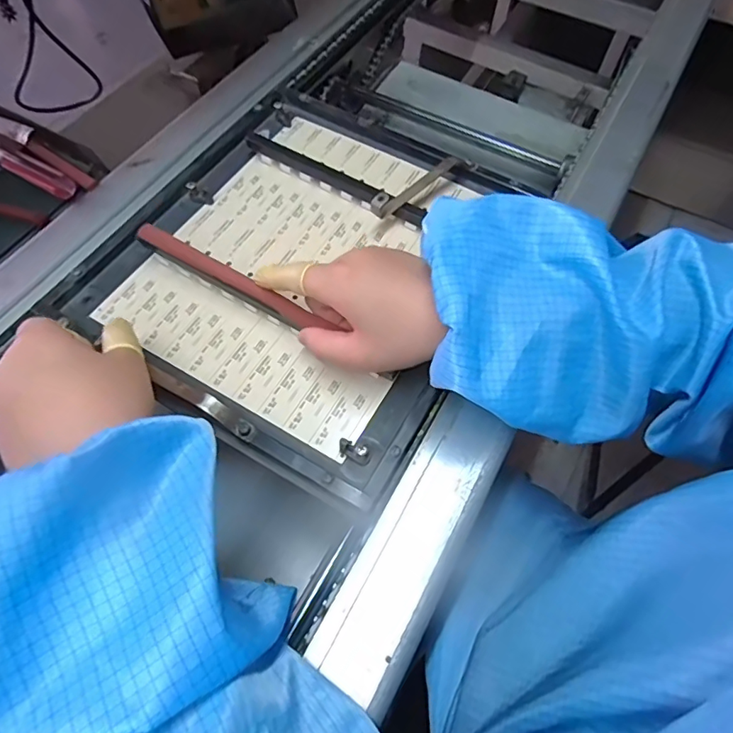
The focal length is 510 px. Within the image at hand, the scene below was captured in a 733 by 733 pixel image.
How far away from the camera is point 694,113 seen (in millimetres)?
1813

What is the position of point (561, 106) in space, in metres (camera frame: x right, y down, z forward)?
(0.384, -0.510, 1.002)

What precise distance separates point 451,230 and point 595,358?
0.119 meters

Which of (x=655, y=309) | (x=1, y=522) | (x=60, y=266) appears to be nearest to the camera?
(x=1, y=522)

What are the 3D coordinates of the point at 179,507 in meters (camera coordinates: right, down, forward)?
(-0.080, 0.060, 0.217)

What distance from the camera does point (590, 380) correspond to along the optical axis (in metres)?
0.316

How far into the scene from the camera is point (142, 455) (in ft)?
0.717

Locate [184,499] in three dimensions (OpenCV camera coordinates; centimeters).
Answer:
(-7.8, 5.7, 21.9)

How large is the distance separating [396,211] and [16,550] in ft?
1.069

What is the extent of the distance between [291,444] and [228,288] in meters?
0.119

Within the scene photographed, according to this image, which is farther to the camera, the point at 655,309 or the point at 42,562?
the point at 655,309

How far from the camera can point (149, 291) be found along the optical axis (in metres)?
0.376

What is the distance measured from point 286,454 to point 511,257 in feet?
0.586

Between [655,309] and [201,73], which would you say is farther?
[201,73]

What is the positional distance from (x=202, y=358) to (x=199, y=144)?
0.204 m

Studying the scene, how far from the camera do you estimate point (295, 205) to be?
0.421 m

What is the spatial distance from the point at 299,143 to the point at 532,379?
1.009ft

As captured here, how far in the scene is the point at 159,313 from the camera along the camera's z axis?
368 mm

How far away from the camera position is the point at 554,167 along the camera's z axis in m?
0.562

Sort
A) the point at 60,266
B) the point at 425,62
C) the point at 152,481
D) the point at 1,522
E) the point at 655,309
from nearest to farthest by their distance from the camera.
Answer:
the point at 1,522 < the point at 152,481 < the point at 655,309 < the point at 60,266 < the point at 425,62

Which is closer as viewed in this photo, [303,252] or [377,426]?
[377,426]

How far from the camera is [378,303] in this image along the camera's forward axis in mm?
294

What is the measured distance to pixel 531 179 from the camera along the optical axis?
1.950 ft
